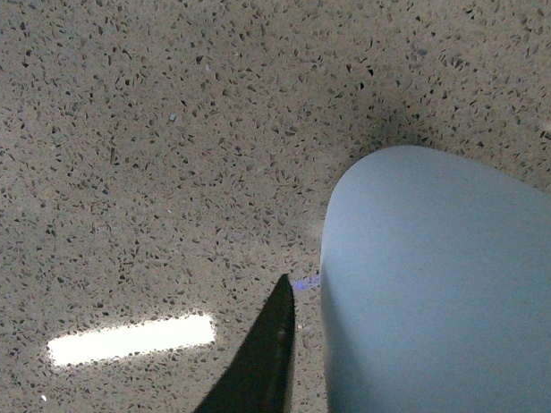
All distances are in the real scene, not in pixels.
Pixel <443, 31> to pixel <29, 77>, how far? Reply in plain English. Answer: Close to 162 millimeters.
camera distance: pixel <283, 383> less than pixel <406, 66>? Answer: yep
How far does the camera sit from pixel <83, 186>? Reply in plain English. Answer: Looks like 149 millimeters.
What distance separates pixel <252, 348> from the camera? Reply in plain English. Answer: Looks like 70 millimeters.
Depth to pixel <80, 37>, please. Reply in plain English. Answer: Pixel <80, 37> sits about 136 millimeters away.
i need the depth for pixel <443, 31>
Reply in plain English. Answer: 138 millimeters or so.
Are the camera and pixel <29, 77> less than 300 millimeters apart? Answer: yep
